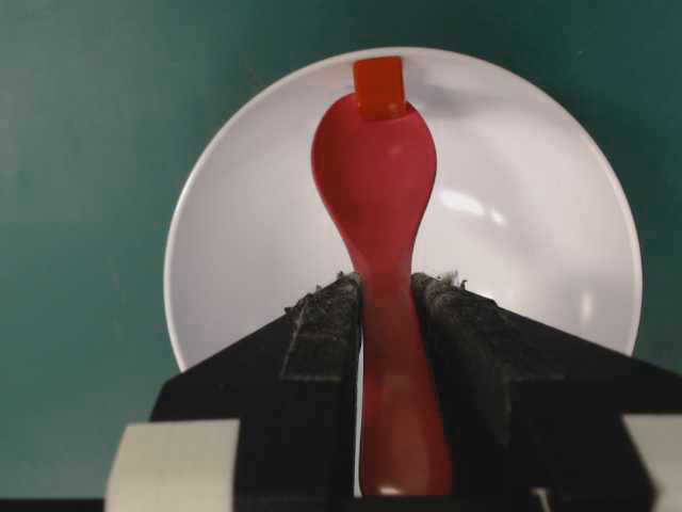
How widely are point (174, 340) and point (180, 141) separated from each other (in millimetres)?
104

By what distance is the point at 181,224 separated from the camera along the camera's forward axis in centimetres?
23.8

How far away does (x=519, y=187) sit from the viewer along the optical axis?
10.16 inches

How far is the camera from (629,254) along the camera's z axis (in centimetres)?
22.2

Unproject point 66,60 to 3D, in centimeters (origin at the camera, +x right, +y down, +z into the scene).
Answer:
(-11.9, -9.0, 30.3)

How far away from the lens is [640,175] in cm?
28.4

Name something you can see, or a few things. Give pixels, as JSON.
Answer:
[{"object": "tiny red-orange cube", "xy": [380, 88]}, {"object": "glossy magenta-pink soup spoon", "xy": [375, 181]}]

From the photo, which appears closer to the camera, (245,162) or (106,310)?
(245,162)

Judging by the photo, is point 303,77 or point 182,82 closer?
point 303,77

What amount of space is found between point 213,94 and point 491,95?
12.6 cm

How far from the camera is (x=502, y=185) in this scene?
0.861ft

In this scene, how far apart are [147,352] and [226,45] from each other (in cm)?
14.0

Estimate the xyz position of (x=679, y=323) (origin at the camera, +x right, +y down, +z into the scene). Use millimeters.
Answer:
(143, 24, 288)

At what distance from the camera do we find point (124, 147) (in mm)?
305

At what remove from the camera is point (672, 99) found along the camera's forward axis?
27.9 centimetres

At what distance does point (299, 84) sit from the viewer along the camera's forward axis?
231 millimetres

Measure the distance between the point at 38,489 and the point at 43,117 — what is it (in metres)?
0.17

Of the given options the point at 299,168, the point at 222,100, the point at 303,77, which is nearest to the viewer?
the point at 303,77
